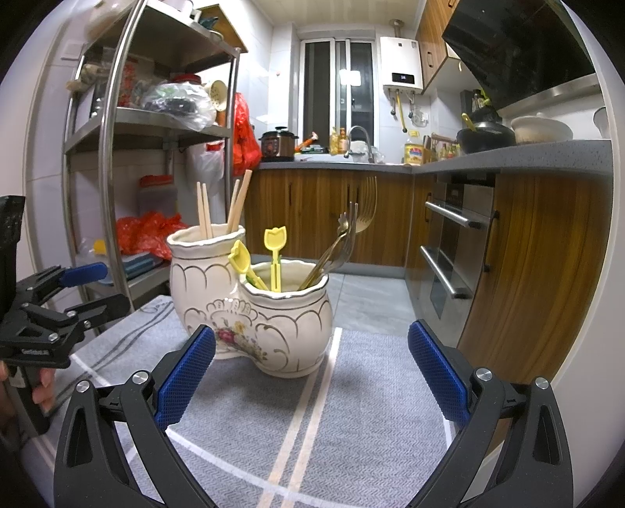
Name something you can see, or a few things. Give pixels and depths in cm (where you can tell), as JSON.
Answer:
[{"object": "cream two-pot ceramic holder", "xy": [270, 324], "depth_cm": 19.0}, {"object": "steel shelf rack", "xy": [117, 129]}, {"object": "grey cloth", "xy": [352, 410], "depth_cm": 17.9}, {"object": "oven", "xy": [449, 242], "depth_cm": 77.2}]

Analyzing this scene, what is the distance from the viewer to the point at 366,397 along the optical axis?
193 mm

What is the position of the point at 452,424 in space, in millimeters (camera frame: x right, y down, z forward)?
(122, 146, 147)

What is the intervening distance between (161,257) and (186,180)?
647mm

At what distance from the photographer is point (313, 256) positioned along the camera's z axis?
175.9 centimetres

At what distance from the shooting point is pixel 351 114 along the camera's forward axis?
77.83 inches

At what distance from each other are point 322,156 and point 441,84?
124.9 centimetres

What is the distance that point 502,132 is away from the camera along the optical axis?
2.168ft

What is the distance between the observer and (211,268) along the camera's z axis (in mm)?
201

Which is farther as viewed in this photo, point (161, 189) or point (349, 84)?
point (349, 84)

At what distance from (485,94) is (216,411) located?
1801 mm

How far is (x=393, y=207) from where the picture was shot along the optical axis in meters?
1.526

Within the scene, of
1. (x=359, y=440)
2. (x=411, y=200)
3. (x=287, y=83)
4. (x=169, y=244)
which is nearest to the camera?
(x=359, y=440)

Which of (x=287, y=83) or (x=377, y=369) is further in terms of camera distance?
(x=287, y=83)

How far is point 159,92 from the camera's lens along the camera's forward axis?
448 millimetres

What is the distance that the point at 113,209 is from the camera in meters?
0.396

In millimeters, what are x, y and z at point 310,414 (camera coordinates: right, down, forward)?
(-2, 134, 176)

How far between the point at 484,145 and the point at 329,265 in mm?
1029
